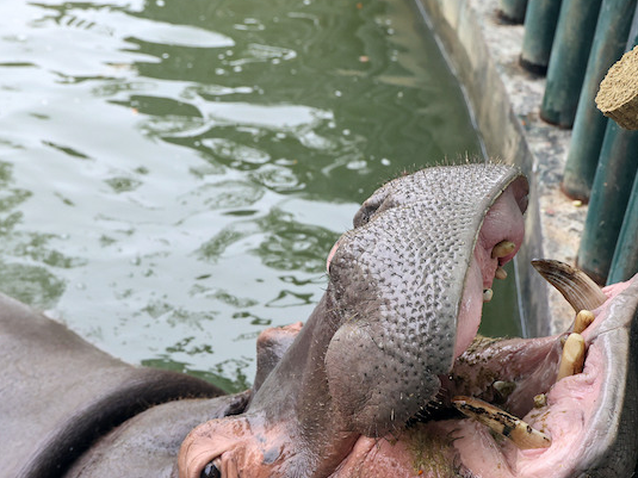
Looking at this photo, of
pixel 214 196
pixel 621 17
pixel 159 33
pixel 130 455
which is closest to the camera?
pixel 130 455

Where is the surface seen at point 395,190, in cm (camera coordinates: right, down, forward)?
(14, -9, 196)

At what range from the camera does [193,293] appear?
16.5ft

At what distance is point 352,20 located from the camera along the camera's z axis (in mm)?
7750

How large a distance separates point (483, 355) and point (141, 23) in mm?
5934

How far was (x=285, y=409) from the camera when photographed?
2165mm

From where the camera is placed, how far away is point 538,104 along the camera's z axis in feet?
17.4

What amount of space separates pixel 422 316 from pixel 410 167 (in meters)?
3.97

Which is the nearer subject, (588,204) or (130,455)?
(130,455)

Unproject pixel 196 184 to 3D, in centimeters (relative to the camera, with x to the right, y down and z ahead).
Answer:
(-68, -30, 578)

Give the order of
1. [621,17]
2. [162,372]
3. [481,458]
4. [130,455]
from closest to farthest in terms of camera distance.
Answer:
[481,458] < [130,455] < [162,372] < [621,17]

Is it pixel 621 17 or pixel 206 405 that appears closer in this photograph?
pixel 206 405

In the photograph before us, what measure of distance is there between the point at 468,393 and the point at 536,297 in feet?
7.69

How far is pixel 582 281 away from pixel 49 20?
6269 millimetres

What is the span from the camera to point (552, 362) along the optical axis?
2072 millimetres

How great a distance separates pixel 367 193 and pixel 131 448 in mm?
3059

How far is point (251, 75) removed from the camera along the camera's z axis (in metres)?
6.91

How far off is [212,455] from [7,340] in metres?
1.43

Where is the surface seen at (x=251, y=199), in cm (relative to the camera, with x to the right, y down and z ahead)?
(-37, -21, 564)

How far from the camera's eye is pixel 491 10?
6.45 metres

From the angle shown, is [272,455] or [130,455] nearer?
[272,455]

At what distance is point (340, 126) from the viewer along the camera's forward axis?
635 cm

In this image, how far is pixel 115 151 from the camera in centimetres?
610
